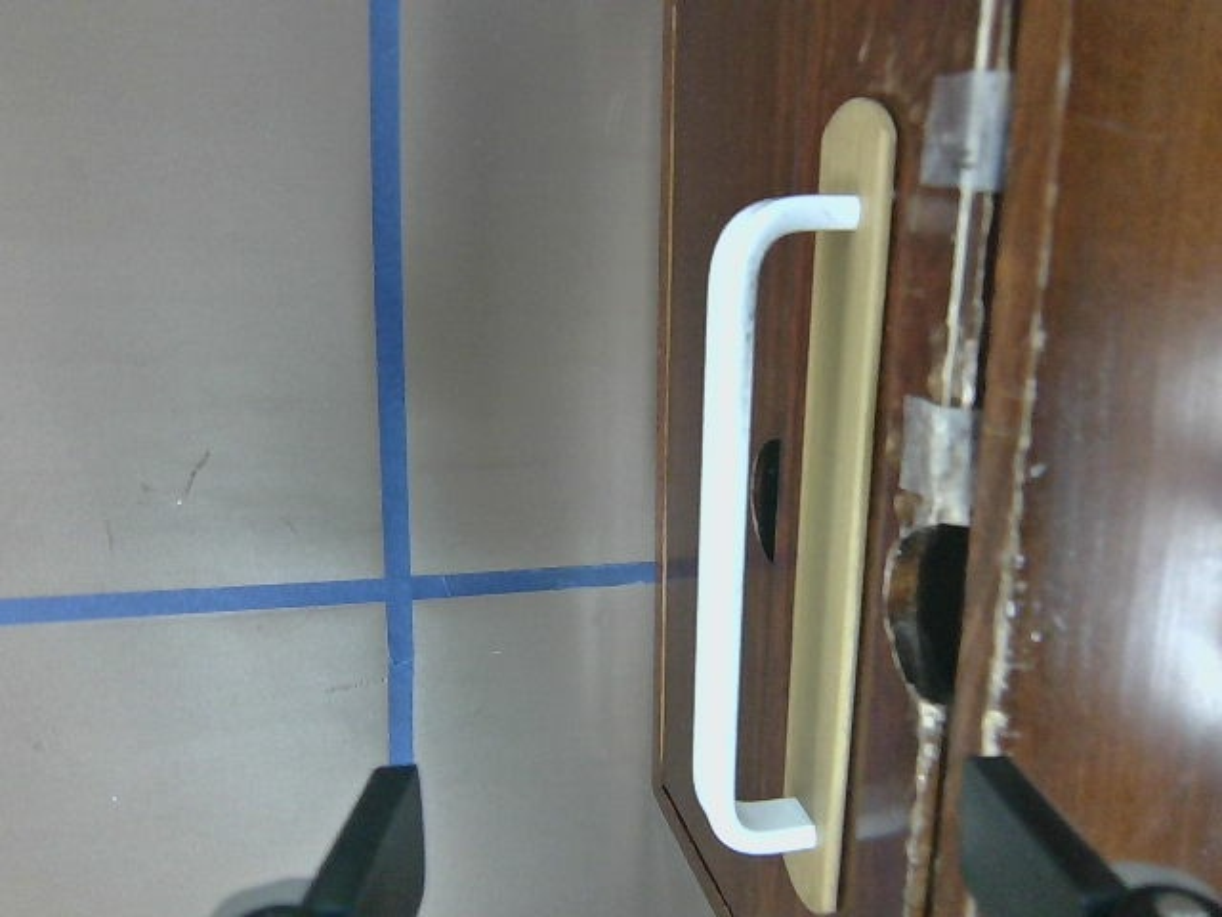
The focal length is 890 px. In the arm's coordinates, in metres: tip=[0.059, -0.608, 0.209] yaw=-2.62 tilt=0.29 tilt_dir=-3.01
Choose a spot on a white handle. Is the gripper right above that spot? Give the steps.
White handle: pixel (770, 826)
Where the gripper would land: (510, 495)
Offset right in the picture ≈ 0.041 m
Offset up in the picture ≈ -0.053 m
Picture right, in the arm's axes = (cos(yaw), sin(yaw)) = (cos(-2.62), sin(-2.62)) = (-0.867, -0.498)
Picture up, in the arm's axes = (-sin(yaw), cos(yaw)) = (0.498, -0.867)
Move = offset right × picture right + offset up × picture up = 0.041 × (-0.867, -0.498) + (-0.053) × (0.498, -0.867) = (-0.062, 0.026) m
Target = tip + move = (0.059, -0.608) + (-0.062, 0.026) = (-0.003, -0.582) m
Distance to move = √((-0.062)² + 0.026²) = 0.067 m
Lined up (within 0.02 m)? 0.067 ≥ 0.02, so no
